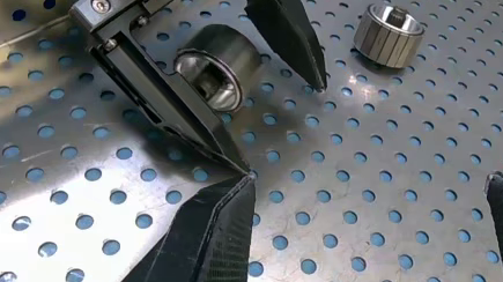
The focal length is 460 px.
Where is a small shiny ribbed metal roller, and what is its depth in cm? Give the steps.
Position in the image: (389, 34)
Edges: (359, 23), (417, 47)
Size in the image = √((417 − 359)² + (47 − 23)²) = 63 px
True size ≈ 3.4 cm
Depth = focal length × true size ÷ size in the image = 460 × 3.4 ÷ 63 = 24.8 cm
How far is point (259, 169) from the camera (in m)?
0.20
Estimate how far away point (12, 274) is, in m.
0.15
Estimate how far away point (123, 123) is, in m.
0.20
